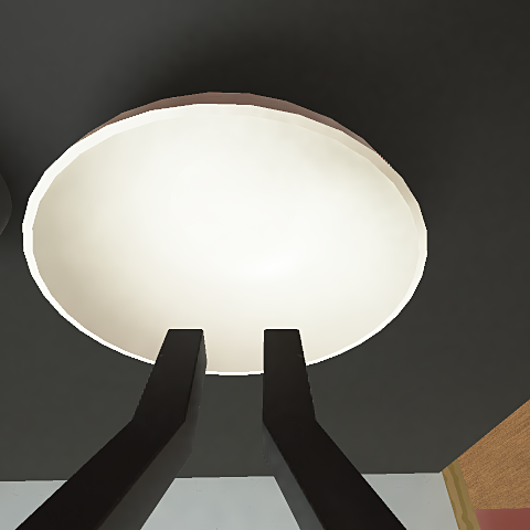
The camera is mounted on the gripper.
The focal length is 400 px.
For the fingertips, which is closer: the spot at pixel [103, 247] or the spot at pixel [20, 46]?
Answer: The spot at pixel [103, 247]
How far into the scene is the bowl @ [224, 231], counting from the camera?
Answer: 21.1 cm
Side offset from my fingertips to the bowl @ [224, 231]?
Answer: 1.3 cm left
What's the remaining forward stroke to the spot at pixel [241, 389]?
Answer: 15.6 cm
